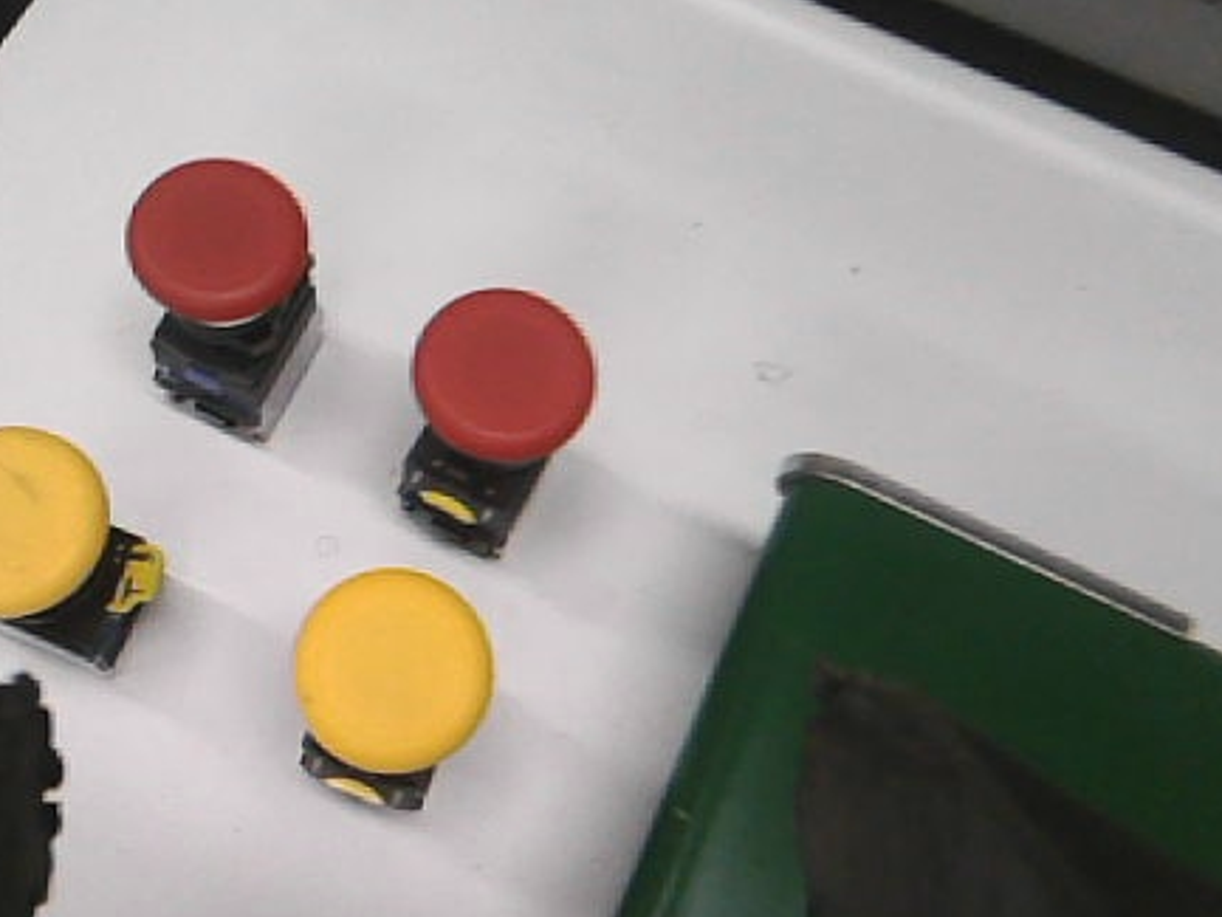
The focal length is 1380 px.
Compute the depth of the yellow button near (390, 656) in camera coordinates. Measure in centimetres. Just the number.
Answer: 25.9
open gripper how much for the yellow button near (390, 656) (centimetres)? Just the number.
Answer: 3.6
